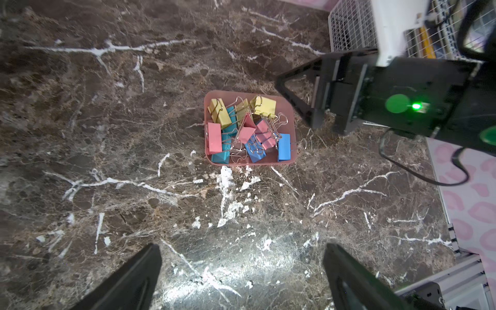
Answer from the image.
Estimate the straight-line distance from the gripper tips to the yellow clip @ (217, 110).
Around 0.266 m
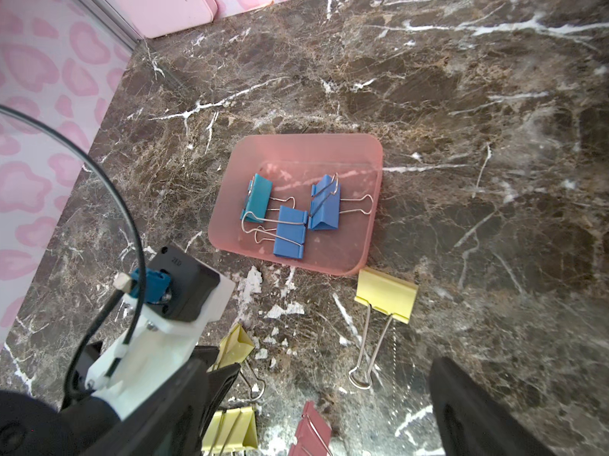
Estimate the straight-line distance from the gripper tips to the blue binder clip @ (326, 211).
Around 0.186 m
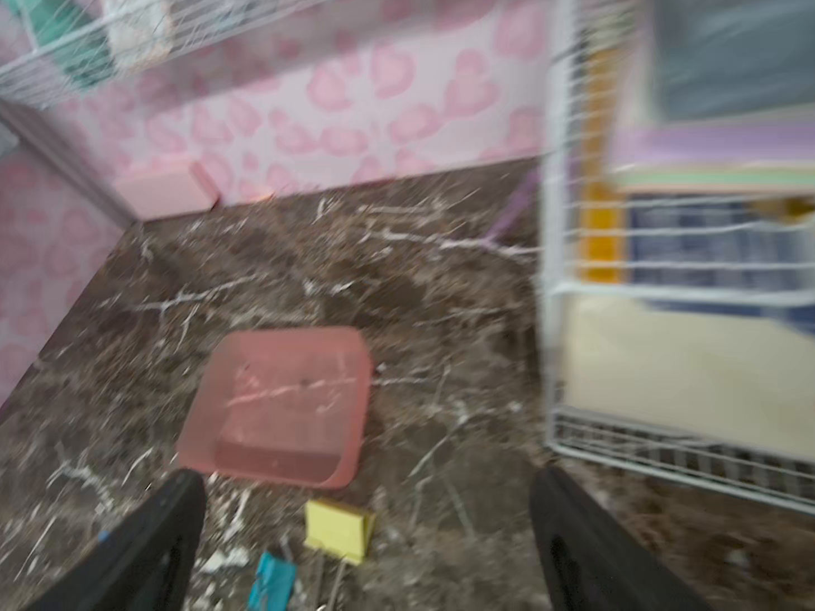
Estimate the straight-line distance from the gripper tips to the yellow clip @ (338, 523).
Around 0.231 m
